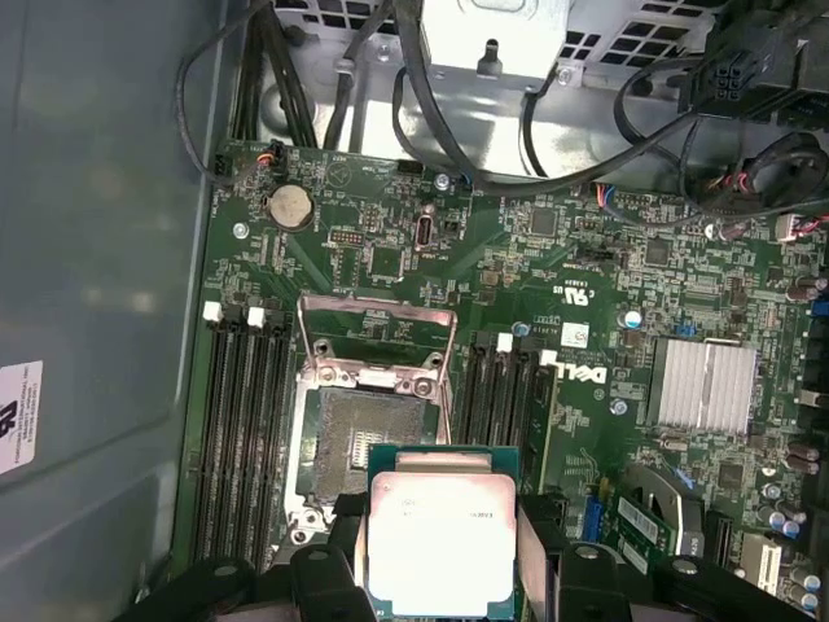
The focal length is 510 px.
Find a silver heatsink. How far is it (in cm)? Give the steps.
Location: (704, 381)
Edge pixels: (653, 379), (752, 393)
Apparent size = √((752 − 653)² + (393 − 379)²) = 100 px
Actual size ≈ 4.8 cm
Distance = focal length × actual size / apparent size = 510 × 4.8 / 100 = 24.5 cm
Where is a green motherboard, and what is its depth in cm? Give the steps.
Location: (565, 298)
Edge pixels: (195, 354), (797, 414)
Apparent size = √((797 − 195)² + (414 − 354)²) = 605 px
Actual size ≈ 30.2 cm
Distance = focal length × actual size / apparent size = 510 × 30.2 / 605 = 25.5 cm
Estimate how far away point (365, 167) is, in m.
0.252
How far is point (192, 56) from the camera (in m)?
0.212
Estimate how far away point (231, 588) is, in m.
0.094
